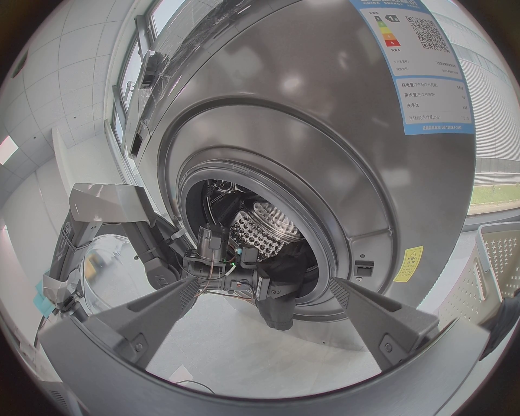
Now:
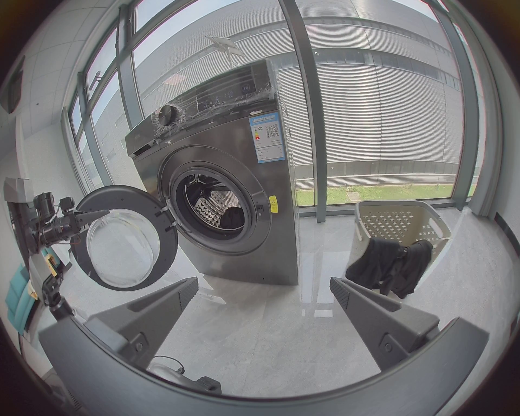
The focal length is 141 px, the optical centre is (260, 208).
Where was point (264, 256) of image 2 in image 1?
[337, 327]
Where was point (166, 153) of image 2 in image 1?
[158, 143]
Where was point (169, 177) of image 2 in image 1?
[173, 186]
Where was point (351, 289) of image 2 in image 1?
on the gripper
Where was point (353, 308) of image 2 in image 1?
on the gripper
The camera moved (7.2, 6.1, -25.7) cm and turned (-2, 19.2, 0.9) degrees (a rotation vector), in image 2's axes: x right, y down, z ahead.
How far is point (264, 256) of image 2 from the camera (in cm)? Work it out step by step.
In image 1: (337, 327)
Lens distortion: too large to triangulate
Depth by eye ≈ 53.7 cm
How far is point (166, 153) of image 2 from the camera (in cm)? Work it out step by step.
In image 1: (158, 143)
Lens distortion: too large to triangulate
Depth by eye ≈ 37.7 cm
